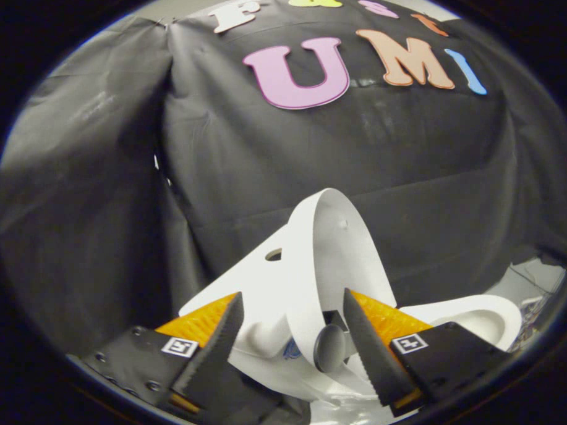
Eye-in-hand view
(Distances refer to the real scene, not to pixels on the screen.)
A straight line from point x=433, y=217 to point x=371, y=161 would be 32.1 cm long.
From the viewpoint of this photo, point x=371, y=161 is 53.9 cm away.
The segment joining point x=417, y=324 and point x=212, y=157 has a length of 62.4 cm.
